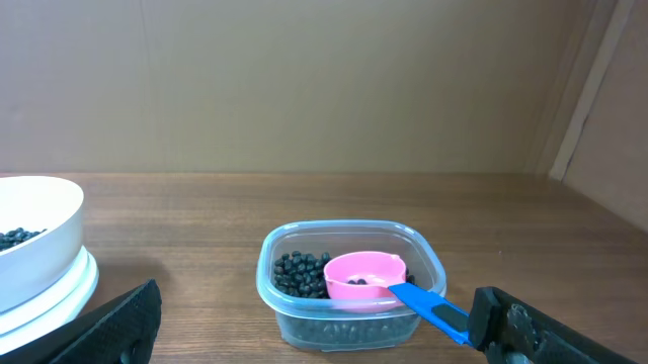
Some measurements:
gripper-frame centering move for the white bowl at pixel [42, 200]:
Left by 0.30 m, down by 0.09 m.
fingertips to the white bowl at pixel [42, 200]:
0.39 m.
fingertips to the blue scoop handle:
0.15 m.
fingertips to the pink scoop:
0.24 m.
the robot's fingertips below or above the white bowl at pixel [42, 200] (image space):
Below.
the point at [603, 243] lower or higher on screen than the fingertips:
Higher.
